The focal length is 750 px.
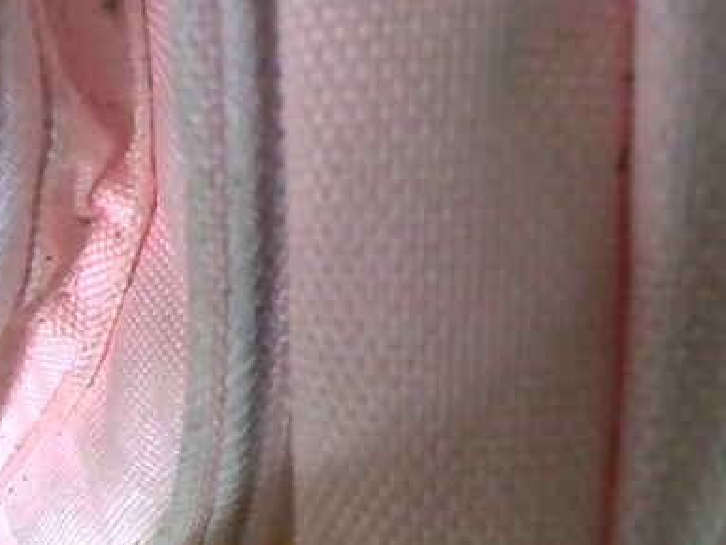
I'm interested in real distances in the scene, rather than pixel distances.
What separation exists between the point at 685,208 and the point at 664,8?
0.015 metres

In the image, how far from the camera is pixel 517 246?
5.6 cm

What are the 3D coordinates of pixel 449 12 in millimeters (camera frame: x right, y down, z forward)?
(6, -19, 53)

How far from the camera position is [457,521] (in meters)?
0.058

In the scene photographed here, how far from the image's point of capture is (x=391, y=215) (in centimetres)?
5.6

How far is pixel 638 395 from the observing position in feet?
0.190

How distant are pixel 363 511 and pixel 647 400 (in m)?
0.024

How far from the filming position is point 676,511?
0.194 ft

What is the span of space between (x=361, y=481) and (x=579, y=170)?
0.098 ft

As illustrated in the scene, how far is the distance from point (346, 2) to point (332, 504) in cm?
3.9

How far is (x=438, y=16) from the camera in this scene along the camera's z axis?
0.053 meters

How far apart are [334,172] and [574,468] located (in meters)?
0.030

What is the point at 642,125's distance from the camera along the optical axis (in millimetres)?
55

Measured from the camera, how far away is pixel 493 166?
2.17 inches

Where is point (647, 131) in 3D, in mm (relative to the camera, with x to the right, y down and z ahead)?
(21, -11, 55)

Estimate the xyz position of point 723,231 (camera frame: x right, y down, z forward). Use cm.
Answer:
(2.8, -0.3, 5.6)

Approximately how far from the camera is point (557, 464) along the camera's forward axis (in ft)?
0.191
